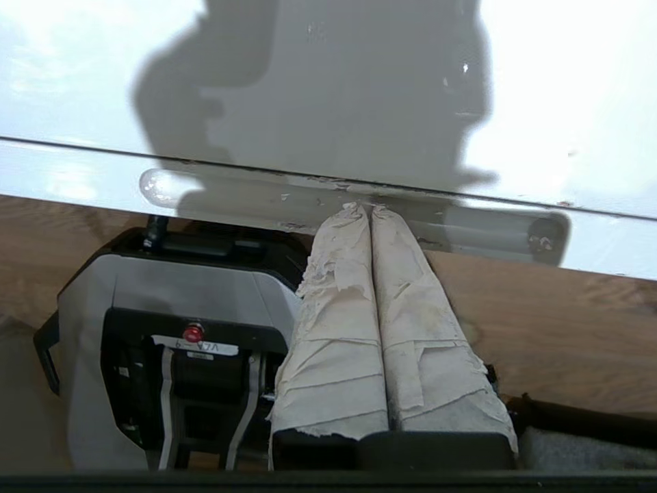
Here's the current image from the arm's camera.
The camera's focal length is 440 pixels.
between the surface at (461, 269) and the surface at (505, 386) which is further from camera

the surface at (505, 386)

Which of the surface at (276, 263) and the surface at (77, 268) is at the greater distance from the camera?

the surface at (77, 268)

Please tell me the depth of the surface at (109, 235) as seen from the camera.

0.867 m

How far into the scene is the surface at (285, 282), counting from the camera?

0.575 m

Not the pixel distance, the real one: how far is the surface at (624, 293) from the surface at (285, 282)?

0.591 m

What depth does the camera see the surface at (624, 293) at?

0.747 m

